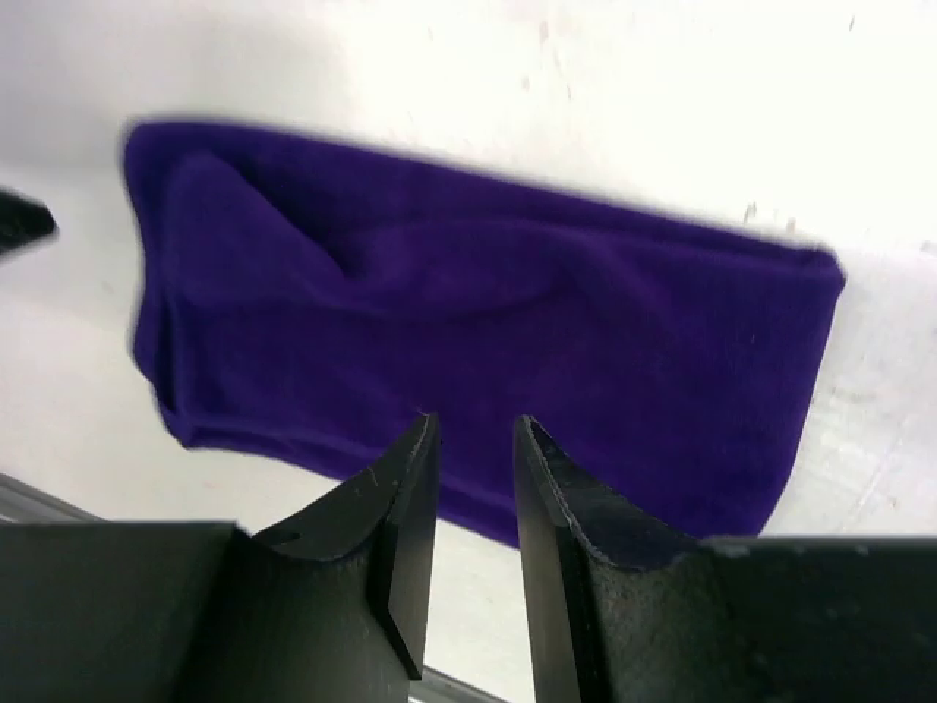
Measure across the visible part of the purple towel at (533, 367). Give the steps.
True size ~ 29.1 cm
Edge pixels: (145, 280), (801, 427)
Size in the image = sqrt((801 - 145)**2 + (427 - 280)**2) = 672 px
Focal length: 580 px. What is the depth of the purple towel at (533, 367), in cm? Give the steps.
Distance from the camera = focal length * true size / size in the image = 580 * 29.1 / 672 = 25.1 cm
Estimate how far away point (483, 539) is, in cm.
28.0
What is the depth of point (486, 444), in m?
0.253
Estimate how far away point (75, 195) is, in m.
0.283
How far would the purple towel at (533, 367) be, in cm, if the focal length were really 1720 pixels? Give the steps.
Distance from the camera = focal length * true size / size in the image = 1720 * 29.1 / 672 = 74.5 cm
